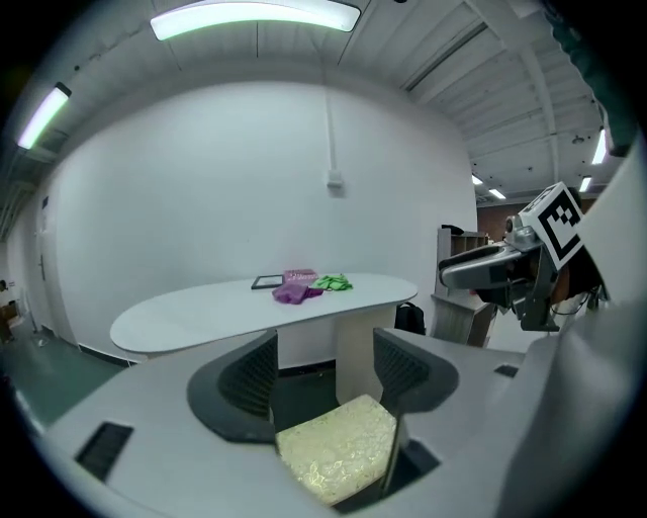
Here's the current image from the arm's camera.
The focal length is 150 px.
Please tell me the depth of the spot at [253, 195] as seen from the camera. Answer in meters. 0.756 meters
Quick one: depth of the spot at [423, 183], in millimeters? 1073 millimeters
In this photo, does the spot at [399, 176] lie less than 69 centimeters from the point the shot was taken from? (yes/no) No
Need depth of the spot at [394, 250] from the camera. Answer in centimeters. 102.7 centimeters
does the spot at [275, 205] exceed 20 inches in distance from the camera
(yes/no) Yes
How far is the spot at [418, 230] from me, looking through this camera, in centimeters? 108.0 centimeters
